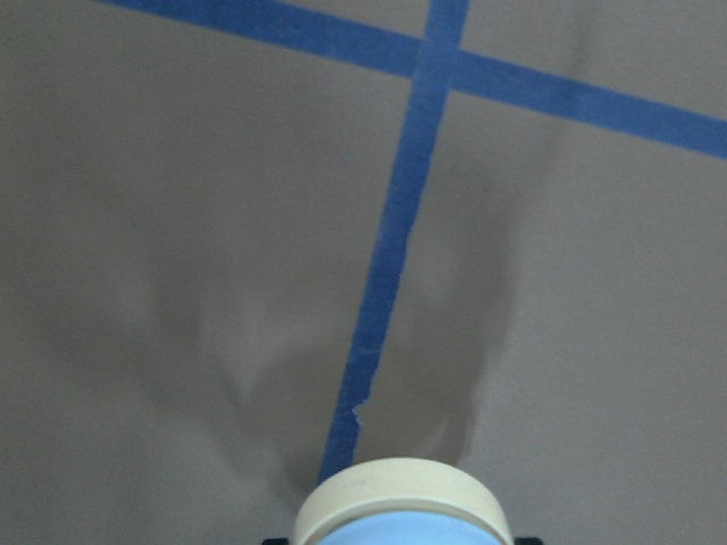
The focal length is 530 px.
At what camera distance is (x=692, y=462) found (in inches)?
7.28

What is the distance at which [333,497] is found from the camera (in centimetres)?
12.7

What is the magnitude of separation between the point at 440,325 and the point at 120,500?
4.67 inches

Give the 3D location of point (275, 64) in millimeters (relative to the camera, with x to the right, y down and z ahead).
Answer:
(-22, -54, 134)

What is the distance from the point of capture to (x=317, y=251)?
151 millimetres

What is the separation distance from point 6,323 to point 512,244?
14.8cm

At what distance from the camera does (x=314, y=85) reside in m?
0.137

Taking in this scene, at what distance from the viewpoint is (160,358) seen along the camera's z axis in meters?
0.158

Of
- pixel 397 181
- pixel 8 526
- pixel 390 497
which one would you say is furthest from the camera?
pixel 8 526

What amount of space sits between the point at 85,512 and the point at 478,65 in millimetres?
184

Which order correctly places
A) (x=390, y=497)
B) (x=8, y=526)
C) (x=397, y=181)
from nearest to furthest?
1. (x=390, y=497)
2. (x=397, y=181)
3. (x=8, y=526)

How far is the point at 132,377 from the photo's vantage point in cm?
15.9

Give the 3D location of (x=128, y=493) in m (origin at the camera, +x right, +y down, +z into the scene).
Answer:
(-0.076, 0.071, 0.172)

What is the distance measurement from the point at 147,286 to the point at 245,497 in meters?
0.078

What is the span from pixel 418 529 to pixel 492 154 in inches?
3.82

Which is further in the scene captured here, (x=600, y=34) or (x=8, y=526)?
(x=8, y=526)

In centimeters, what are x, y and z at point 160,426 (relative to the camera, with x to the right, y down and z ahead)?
(-6.3, 4.7, 16.5)

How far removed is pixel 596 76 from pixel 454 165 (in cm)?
4.4

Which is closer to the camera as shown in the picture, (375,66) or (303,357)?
(375,66)

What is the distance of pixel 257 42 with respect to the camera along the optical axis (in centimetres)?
13.3

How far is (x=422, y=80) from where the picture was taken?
5.44 inches

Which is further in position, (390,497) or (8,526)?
(8,526)

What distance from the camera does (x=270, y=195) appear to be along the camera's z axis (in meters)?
0.145
